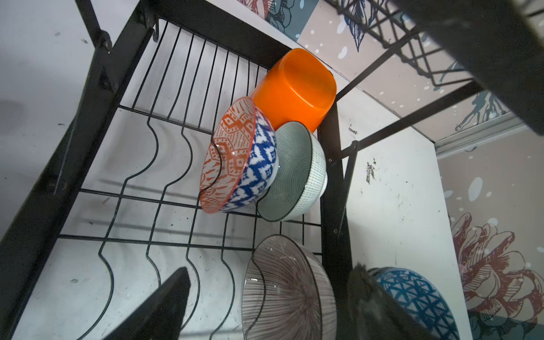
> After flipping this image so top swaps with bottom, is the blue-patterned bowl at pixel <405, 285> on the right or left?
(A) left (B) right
B
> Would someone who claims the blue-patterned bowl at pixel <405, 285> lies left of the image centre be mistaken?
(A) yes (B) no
A
